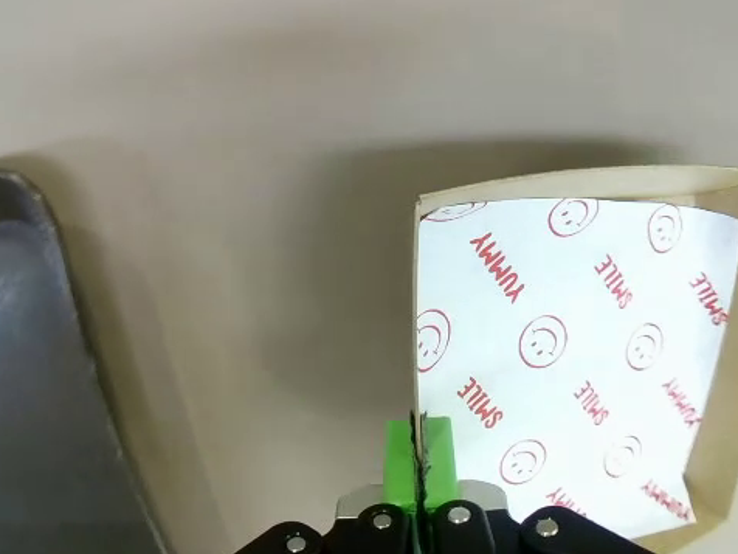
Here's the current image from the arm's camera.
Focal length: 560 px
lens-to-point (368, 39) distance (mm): 182
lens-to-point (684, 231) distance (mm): 174
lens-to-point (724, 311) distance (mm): 186
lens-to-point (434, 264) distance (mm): 152
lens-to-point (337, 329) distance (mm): 206
